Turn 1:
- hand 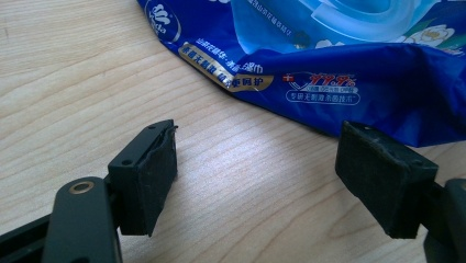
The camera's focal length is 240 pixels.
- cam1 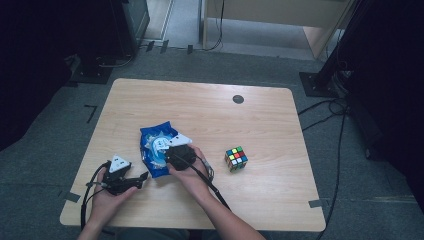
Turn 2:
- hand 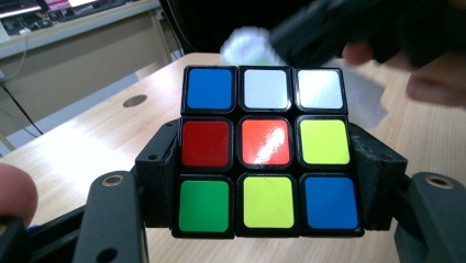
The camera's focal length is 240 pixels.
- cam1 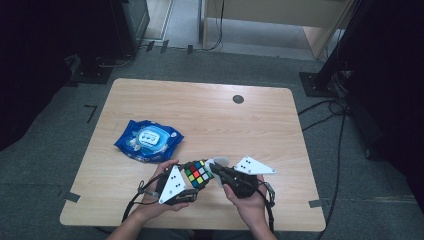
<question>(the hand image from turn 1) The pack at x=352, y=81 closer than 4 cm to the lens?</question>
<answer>no</answer>
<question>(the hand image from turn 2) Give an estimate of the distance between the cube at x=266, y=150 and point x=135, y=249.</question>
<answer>Around 5.0 cm.</answer>
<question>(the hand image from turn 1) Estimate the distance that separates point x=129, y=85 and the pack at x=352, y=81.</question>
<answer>It's about 10.6 cm.</answer>
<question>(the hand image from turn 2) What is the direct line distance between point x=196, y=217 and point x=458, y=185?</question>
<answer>They're about 7.4 cm apart.</answer>
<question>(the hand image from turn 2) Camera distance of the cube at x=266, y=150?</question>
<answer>Roughly 8.3 cm.</answer>
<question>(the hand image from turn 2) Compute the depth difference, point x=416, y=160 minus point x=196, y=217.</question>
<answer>15.0 cm behind.</answer>
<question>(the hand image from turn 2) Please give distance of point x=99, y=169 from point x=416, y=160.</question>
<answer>Estimated: 36.3 cm.</answer>
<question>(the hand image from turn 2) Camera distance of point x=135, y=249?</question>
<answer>Point x=135, y=249 sits about 4.7 cm away.</answer>
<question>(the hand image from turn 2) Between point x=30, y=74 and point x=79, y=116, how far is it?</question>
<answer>Straight line: 111.8 cm.</answer>
